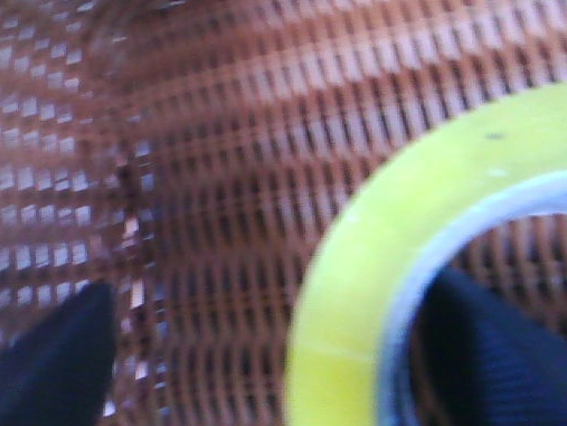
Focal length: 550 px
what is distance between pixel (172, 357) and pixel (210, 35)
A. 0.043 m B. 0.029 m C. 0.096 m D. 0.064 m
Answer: C.
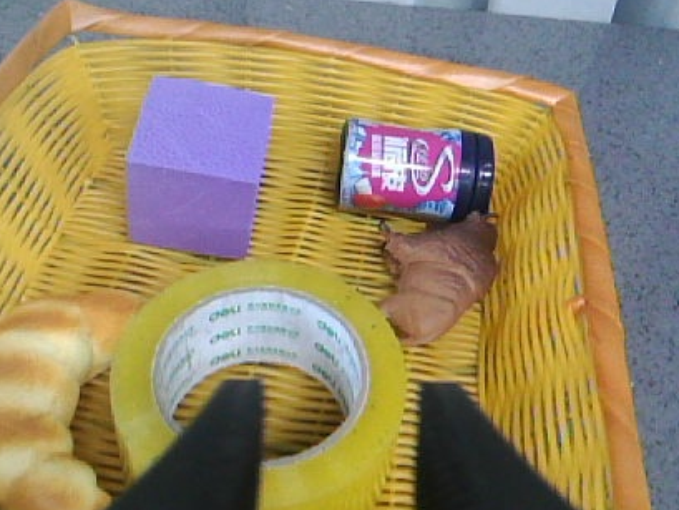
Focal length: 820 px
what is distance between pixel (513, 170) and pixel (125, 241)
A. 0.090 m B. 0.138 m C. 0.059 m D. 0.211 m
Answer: D.
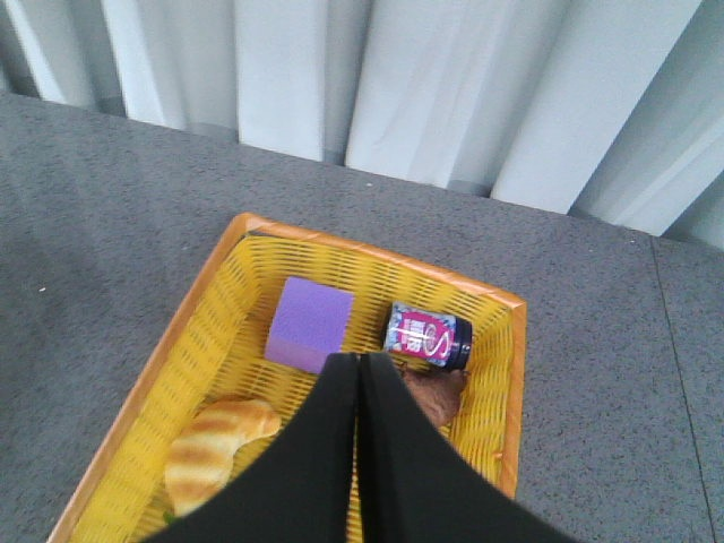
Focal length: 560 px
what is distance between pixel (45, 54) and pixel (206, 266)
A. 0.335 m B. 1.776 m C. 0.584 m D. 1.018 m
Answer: A.
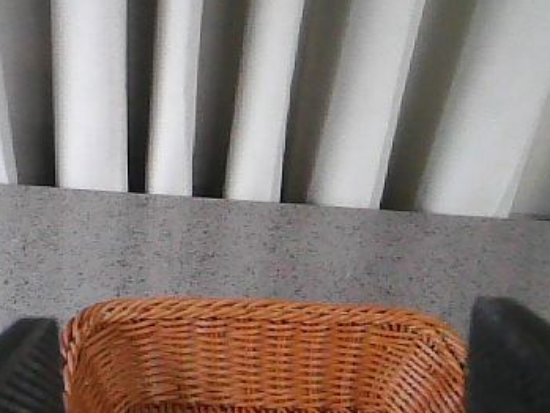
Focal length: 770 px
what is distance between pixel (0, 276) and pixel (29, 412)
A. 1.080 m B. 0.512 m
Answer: B.
